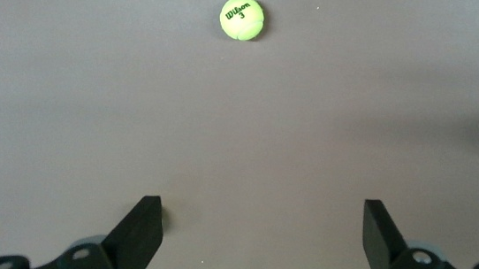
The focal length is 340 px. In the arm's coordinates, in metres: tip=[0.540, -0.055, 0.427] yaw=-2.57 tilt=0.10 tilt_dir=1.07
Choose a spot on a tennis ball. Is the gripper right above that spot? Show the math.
Tennis ball: pixel (242, 19)
Going straight down, the gripper lands at: (301, 90)
Gap right in the picture ≈ -0.085 m
Gap up in the picture ≈ 0.120 m
Picture right, in the arm's axes = (cos(yaw), sin(yaw)) = (cos(-2.57), sin(-2.57)) = (-0.841, -0.541)
Picture up, in the arm's axes = (-sin(yaw), cos(yaw)) = (0.541, -0.841)
Move = gap right × picture right + gap up × picture up = -0.085 × (-0.841, -0.541) + 0.120 × (0.541, -0.841) = (0.136, -0.055) m
Target = tip + move = (0.540, -0.055) + (0.136, -0.055) = (0.676, -0.110) m
Distance to move = √(0.136² + (-0.055)²) = 0.147 m
Lined up (within 0.02 m)? 0.147 ≥ 0.02, so no
